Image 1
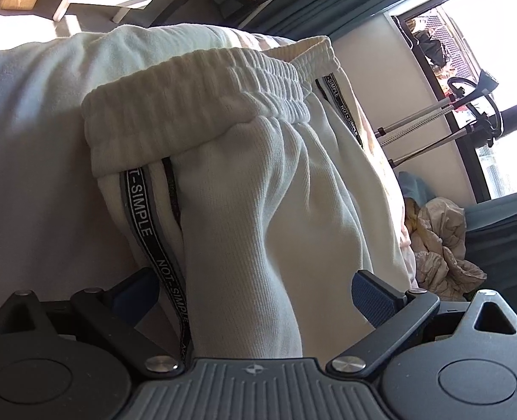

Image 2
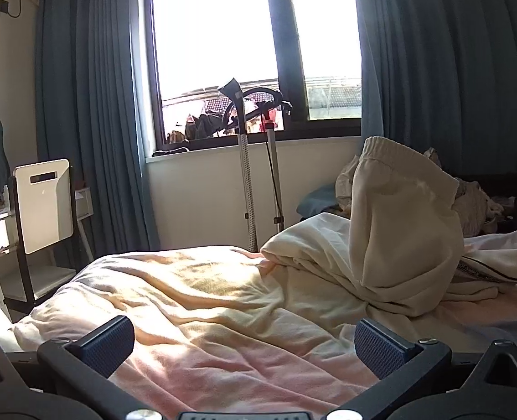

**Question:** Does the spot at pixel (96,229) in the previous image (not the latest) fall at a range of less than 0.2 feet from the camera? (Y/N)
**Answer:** N

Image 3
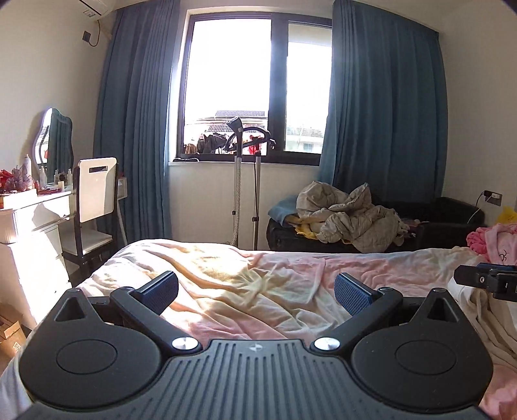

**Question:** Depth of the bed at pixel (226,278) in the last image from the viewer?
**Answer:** I'd say 1.8 feet.

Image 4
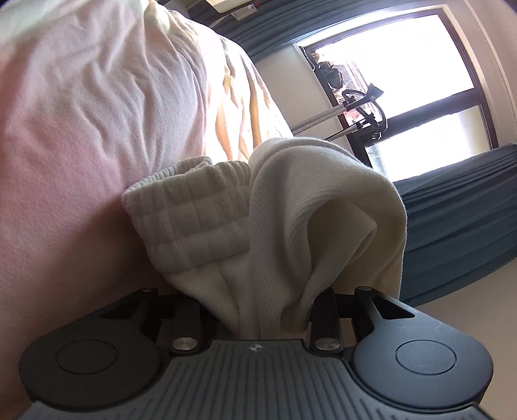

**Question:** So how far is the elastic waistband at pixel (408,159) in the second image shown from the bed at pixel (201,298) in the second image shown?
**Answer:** Straight line: 1.2 feet.

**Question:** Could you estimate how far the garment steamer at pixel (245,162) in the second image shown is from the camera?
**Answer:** It's about 4.8 feet away.

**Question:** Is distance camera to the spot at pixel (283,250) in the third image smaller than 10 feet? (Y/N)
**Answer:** Y

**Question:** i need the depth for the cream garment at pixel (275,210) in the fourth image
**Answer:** That's 0.3 feet.

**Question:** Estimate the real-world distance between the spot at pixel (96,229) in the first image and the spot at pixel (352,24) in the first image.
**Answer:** 5.7 feet or so.

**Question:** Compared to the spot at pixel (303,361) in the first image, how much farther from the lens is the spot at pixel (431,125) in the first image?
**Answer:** Looks like 4.8 feet.

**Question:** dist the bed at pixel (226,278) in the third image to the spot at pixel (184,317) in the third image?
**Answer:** Somewhere around 0.5 feet.

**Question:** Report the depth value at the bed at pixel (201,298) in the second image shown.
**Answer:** About 1.6 feet.

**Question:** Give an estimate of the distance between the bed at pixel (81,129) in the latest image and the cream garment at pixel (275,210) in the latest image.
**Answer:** 0.3 feet

